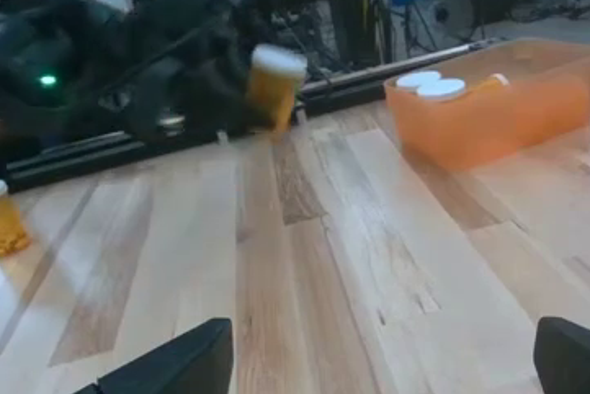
Input: Horizontal alignment with the orange basket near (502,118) requires moving which way, left or right?
Output: Right
Input: What's the remaining forward stroke to the orange basket? No need to be exact. Spell it out.
Output: Forty centimetres
